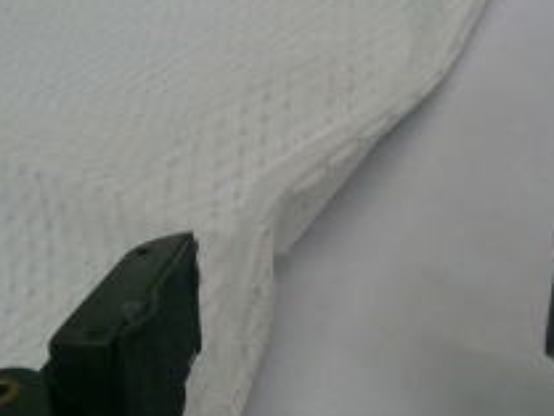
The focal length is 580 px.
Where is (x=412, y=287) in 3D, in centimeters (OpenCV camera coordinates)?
(3.5, 2.1, 14.7)

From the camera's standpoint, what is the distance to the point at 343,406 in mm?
135

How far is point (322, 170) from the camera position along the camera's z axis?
0.17m

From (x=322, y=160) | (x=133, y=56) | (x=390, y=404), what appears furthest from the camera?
(x=133, y=56)

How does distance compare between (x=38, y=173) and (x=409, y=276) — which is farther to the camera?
(x=38, y=173)

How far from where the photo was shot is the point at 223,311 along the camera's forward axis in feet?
0.49

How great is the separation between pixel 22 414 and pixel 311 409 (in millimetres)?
85

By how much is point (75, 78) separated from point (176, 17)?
0.04m

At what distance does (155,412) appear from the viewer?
0.08 m

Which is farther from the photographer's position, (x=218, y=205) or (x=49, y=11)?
(x=49, y=11)

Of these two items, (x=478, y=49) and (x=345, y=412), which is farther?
(x=478, y=49)

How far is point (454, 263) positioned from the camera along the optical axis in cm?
14.7

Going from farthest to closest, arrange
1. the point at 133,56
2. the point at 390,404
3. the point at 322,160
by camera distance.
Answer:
the point at 133,56 → the point at 322,160 → the point at 390,404

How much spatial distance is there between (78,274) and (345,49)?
4.40 inches

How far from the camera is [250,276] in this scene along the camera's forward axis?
14.9 cm

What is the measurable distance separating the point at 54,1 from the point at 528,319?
0.22m

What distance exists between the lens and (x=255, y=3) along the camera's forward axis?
218 millimetres

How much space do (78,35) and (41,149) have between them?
5.6 cm

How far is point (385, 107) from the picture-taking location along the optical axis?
177 millimetres

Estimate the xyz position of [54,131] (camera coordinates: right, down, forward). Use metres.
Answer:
(-0.076, -0.026, 0.206)

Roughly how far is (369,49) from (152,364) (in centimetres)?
14.6

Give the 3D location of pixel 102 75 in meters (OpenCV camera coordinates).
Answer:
(-0.063, -0.048, 0.217)

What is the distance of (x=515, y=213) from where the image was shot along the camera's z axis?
0.495 ft
